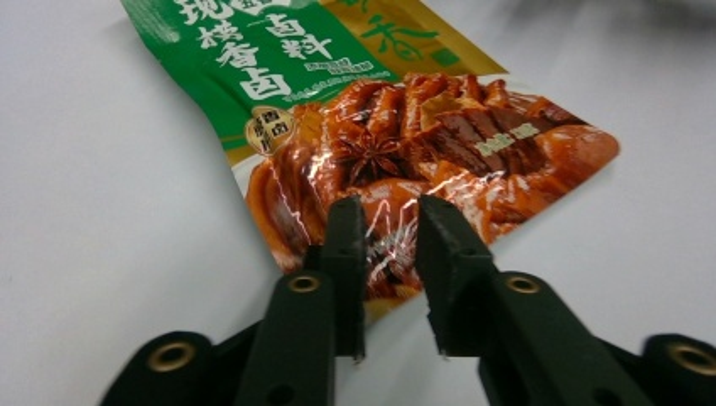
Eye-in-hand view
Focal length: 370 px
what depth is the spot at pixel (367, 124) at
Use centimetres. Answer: Approximately 16.8 cm.
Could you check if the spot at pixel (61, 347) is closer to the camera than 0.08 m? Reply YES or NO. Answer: NO
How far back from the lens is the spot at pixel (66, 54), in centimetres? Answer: Depth: 20.3 cm.
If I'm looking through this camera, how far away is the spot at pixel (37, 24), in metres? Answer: 0.216 m.
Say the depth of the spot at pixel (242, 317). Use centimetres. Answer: Looks like 13.4 cm.
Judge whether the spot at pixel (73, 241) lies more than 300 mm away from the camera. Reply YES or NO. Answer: NO
